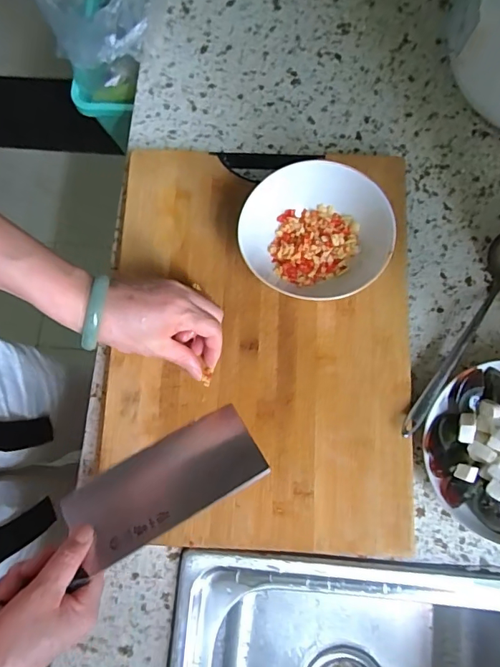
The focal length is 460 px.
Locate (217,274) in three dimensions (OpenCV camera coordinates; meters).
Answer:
(-0.033, -0.059, 0.472)

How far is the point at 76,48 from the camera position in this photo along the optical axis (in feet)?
1.76

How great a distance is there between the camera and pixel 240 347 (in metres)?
0.45

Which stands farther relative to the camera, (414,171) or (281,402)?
(414,171)

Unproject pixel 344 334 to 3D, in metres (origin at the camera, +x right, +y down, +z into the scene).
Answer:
(0.094, 0.002, 0.453)

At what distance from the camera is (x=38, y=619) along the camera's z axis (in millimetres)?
331

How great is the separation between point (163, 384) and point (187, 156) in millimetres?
246

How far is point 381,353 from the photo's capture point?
447 mm

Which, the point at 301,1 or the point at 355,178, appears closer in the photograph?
the point at 355,178

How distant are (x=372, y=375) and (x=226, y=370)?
141mm

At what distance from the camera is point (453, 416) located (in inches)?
17.28

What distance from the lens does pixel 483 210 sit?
0.50 meters

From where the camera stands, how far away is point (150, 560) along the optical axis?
0.43 m

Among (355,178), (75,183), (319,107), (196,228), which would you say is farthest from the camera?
(75,183)

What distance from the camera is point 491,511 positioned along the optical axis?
0.41 meters

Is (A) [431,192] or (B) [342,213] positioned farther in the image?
(A) [431,192]

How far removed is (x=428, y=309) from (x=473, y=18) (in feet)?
0.90

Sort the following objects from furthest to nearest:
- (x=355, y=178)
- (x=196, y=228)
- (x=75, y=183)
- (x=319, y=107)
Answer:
(x=75, y=183) > (x=319, y=107) > (x=196, y=228) > (x=355, y=178)

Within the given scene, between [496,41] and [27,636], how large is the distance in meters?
0.64

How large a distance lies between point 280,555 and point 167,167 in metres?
0.41

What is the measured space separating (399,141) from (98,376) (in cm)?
41.6

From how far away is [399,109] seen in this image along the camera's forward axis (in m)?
0.53

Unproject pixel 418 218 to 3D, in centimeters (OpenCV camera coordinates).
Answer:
(18.3, -12.3, 50.4)
